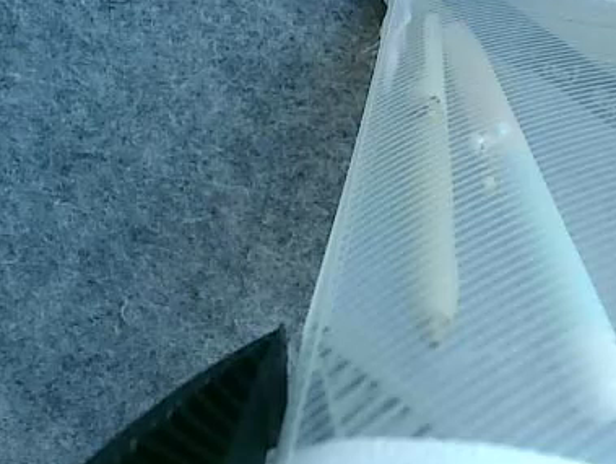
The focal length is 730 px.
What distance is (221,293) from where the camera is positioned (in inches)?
11.19

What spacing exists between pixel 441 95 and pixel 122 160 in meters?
0.123

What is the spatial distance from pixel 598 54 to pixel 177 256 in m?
0.165

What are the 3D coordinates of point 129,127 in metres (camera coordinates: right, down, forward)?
(-0.067, -0.039, 0.279)

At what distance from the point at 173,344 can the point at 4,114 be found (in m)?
0.106

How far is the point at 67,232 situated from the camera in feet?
0.916

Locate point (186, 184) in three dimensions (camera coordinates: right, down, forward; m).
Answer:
(-0.047, -0.018, 0.282)

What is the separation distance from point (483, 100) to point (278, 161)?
0.283 feet

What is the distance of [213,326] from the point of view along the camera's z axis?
0.285m

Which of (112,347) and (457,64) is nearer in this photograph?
(457,64)

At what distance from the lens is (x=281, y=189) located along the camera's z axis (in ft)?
0.933

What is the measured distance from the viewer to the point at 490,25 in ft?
0.792

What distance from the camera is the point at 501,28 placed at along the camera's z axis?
0.241 metres

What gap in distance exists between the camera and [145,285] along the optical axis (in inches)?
11.11

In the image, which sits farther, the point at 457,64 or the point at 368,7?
the point at 368,7

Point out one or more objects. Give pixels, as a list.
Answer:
- translucent white pouch [556, 230]

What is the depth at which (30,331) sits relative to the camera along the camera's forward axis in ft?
0.918
